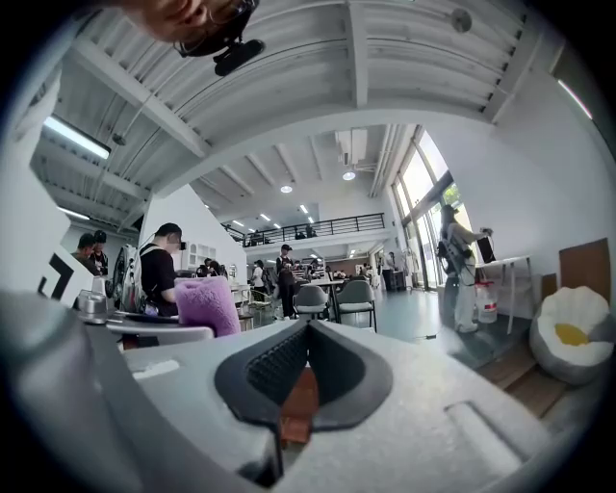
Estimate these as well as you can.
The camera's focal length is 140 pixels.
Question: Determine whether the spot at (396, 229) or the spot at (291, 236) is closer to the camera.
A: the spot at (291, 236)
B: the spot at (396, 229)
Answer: B: the spot at (396, 229)

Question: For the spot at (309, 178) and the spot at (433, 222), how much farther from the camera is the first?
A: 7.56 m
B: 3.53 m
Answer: B: 3.53 m

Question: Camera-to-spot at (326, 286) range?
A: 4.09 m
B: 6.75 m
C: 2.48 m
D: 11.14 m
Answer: C: 2.48 m

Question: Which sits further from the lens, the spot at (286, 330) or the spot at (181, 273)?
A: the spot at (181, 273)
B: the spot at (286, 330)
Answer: A: the spot at (181, 273)

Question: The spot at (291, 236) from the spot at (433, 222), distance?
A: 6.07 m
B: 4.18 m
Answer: A: 6.07 m

